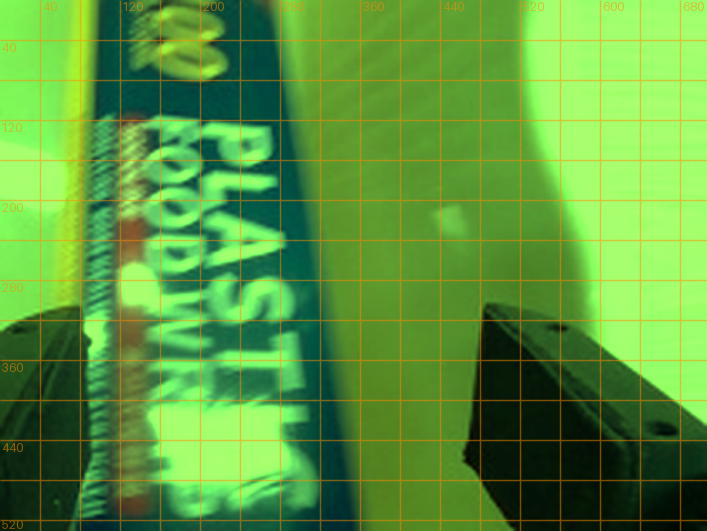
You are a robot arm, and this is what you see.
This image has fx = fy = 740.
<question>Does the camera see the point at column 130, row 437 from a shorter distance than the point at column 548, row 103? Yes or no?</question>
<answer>yes</answer>
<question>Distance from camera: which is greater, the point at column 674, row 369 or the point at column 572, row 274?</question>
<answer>The point at column 674, row 369 sits farther back.</answer>
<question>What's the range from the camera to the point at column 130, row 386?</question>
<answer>Roughly 0.108 metres from the viewpoint.</answer>
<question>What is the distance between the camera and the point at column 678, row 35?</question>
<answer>Estimated at 0.334 metres.</answer>
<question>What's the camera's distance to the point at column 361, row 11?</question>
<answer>Around 0.225 metres.</answer>
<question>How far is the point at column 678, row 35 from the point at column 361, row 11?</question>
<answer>The distance is about 0.168 metres.</answer>
